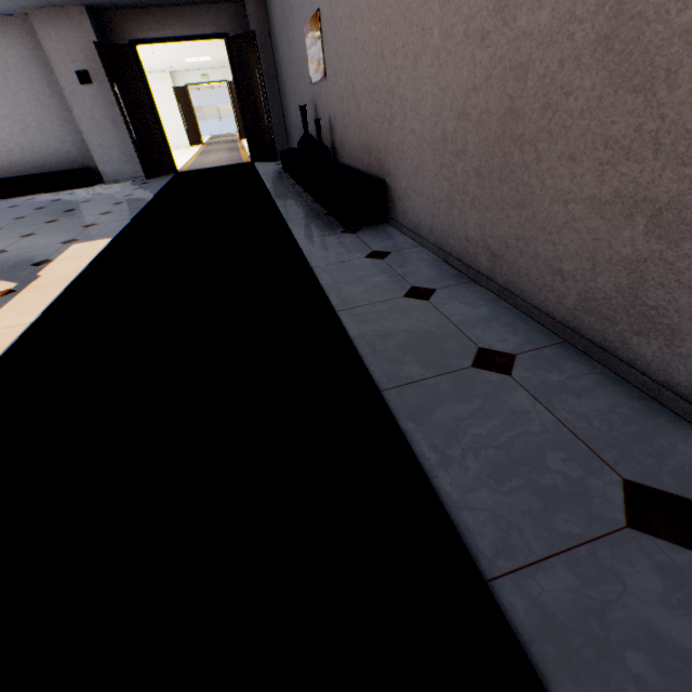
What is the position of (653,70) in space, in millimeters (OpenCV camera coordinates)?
(953, -853, 1072)

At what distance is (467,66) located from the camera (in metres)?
1.86

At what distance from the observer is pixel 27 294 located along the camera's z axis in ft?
9.11

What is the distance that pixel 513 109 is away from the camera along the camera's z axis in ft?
5.36

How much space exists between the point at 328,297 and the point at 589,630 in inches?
72.4

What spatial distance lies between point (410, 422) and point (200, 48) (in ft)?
50.3

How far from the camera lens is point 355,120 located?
3.71 m

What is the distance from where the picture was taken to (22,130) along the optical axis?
7.52 metres

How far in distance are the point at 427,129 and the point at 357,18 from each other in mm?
1627

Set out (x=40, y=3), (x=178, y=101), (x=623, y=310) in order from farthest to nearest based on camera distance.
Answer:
(x=178, y=101) → (x=40, y=3) → (x=623, y=310)

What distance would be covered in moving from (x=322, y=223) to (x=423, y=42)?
1767 mm

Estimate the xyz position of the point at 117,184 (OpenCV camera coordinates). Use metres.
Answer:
(-5.28, -3.73, 7.99)

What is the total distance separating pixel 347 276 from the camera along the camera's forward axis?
248 cm

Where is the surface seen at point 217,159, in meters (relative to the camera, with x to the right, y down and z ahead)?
(-3.91, -5.69, 10.55)

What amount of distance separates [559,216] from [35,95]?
34.7 feet

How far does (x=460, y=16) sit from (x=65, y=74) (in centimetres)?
892

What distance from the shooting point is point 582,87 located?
1.30 meters

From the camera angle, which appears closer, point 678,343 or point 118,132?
point 678,343

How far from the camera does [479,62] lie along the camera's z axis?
177 centimetres

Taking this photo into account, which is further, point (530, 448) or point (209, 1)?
point (209, 1)

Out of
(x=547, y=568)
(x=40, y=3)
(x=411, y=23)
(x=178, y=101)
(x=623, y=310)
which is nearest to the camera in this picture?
(x=547, y=568)

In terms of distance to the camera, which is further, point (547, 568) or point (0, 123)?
point (0, 123)

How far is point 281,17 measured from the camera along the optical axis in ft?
19.8
